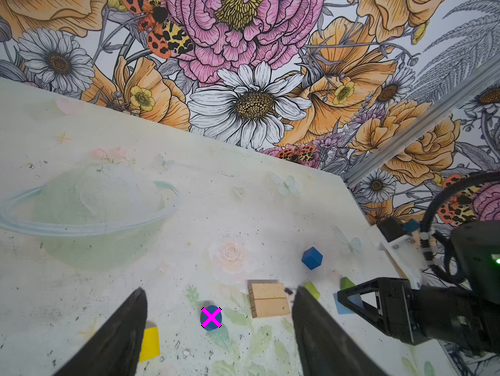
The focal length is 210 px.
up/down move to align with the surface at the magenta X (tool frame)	Down 0.228m
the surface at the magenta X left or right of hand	Left
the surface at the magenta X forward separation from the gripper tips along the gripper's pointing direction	0.138m
